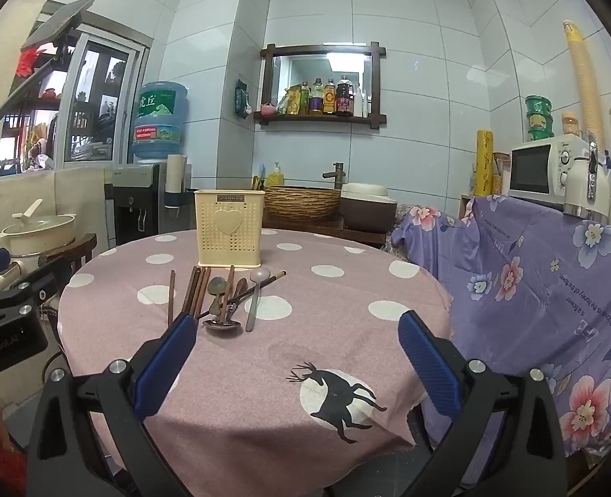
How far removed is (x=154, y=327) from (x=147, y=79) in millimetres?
1482

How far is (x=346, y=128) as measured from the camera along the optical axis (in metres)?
1.325

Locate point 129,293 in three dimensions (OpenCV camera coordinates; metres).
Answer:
(-0.289, 0.077, 0.336)

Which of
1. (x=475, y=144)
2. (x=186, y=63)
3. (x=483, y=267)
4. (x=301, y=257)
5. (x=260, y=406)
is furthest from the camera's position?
(x=475, y=144)

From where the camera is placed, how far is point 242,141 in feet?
4.344

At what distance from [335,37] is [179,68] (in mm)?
972

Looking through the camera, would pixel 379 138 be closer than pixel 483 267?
No

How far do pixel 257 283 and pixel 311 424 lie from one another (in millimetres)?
267

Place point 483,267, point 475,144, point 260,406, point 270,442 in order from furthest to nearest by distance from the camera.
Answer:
1. point 475,144
2. point 483,267
3. point 260,406
4. point 270,442

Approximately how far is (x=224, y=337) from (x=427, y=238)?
841 millimetres

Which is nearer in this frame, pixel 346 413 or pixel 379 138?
pixel 346 413

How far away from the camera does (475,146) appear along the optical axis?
116.4 cm

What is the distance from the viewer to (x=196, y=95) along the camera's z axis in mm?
1049

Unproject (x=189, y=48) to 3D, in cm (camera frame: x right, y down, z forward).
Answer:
(-65.6, -114.6, 98.1)

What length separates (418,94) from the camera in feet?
3.842

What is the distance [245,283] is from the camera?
16.45 inches

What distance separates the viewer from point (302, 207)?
1062mm

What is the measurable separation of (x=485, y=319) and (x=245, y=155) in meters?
1.447

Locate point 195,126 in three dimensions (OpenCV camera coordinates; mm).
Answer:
(-562, -626, 1093)

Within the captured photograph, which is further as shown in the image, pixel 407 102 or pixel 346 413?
pixel 407 102

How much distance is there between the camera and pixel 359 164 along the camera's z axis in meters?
1.364

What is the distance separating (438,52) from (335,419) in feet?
5.952

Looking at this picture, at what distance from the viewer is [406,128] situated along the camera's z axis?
124.8cm
